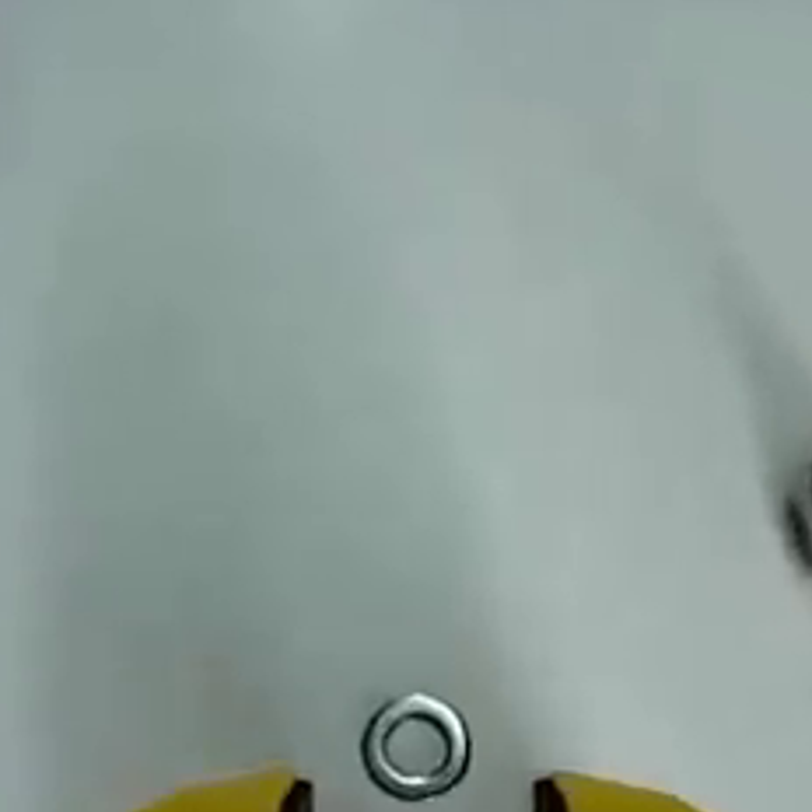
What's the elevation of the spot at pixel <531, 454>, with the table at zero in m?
0.000m
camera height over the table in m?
0.138m
